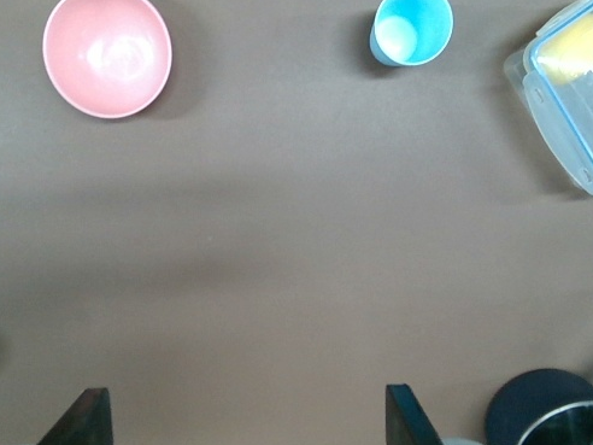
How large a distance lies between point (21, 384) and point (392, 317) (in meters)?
0.495

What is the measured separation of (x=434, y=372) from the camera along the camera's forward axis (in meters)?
0.615

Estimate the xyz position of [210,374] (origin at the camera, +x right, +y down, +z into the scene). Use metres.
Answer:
(-0.113, 0.199, 0.606)

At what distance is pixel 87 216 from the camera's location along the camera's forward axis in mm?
560

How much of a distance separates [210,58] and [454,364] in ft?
1.605

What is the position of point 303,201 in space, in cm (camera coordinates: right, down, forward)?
(0.8, -2.5, 56.5)

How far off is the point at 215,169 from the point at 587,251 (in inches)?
18.54

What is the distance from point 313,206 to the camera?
0.566m

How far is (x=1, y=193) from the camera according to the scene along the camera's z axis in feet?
1.810

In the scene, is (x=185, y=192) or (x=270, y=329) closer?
(x=185, y=192)

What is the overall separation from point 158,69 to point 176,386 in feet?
1.304

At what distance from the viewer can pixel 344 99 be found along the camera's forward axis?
0.543 meters

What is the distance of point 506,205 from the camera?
57.3cm

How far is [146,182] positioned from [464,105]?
0.386 meters

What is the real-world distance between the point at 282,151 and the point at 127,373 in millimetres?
352

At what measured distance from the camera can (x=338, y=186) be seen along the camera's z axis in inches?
22.15

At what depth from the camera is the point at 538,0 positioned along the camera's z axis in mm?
528

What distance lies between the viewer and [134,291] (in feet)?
1.905

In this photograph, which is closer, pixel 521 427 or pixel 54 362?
pixel 521 427

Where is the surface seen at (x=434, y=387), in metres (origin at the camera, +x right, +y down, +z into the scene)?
(0.182, 0.218, 0.619)

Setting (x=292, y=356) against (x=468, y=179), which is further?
(x=292, y=356)
